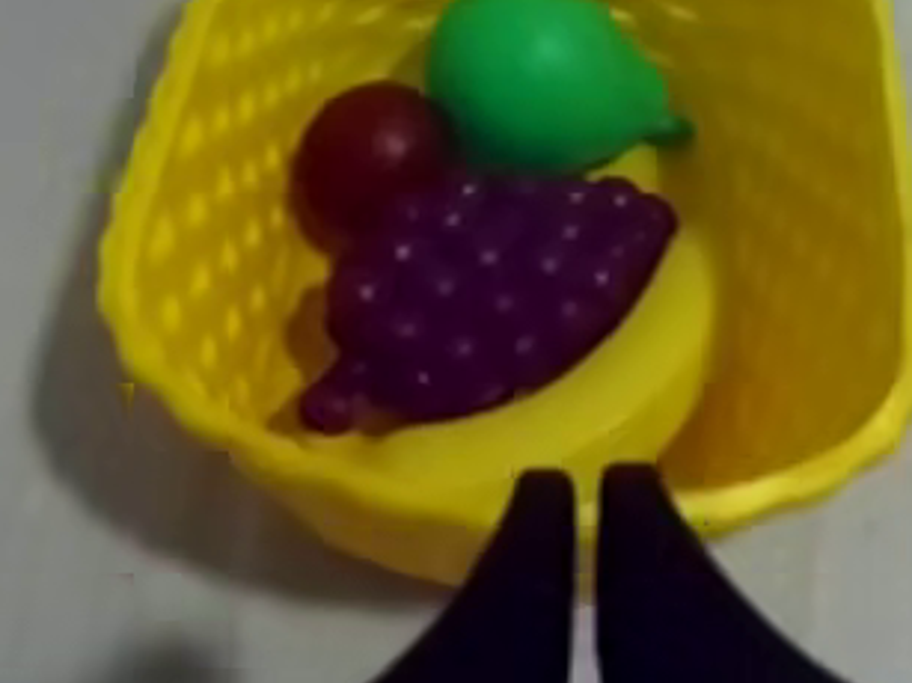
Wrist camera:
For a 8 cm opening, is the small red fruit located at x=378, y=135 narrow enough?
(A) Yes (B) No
A
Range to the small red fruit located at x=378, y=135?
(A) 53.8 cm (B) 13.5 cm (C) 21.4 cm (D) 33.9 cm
D
